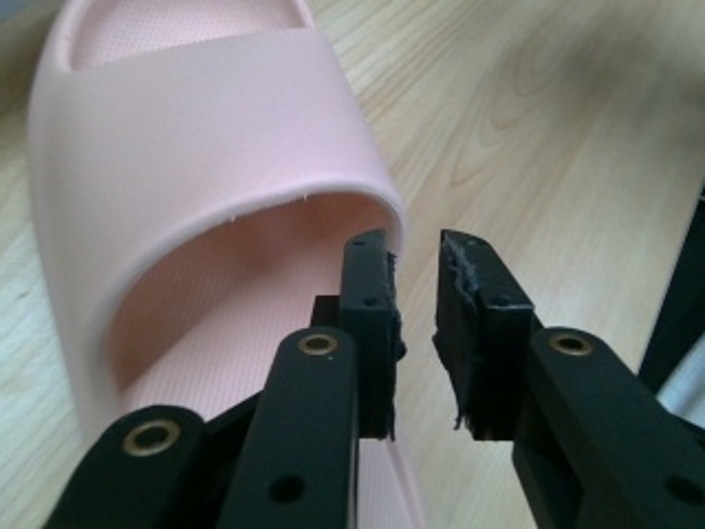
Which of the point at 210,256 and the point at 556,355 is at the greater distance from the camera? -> The point at 210,256.
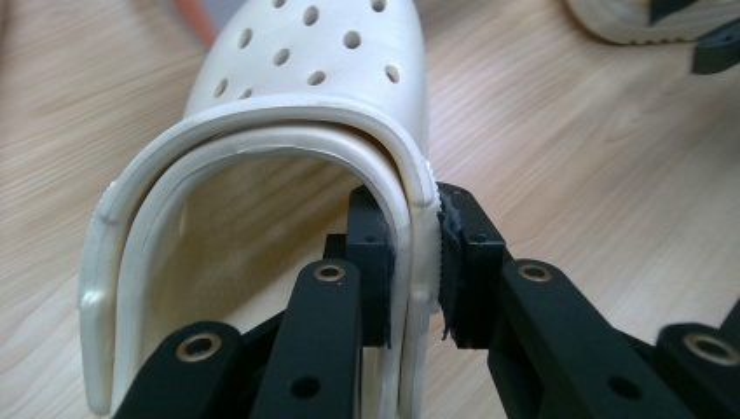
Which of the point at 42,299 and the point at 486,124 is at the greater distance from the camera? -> The point at 486,124.
